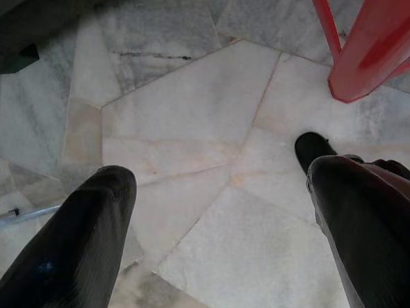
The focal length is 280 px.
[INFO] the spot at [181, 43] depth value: 66 cm.
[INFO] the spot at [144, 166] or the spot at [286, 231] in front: The spot at [286, 231].
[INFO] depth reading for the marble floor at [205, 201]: 68 cm.
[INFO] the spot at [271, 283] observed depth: 64 cm.
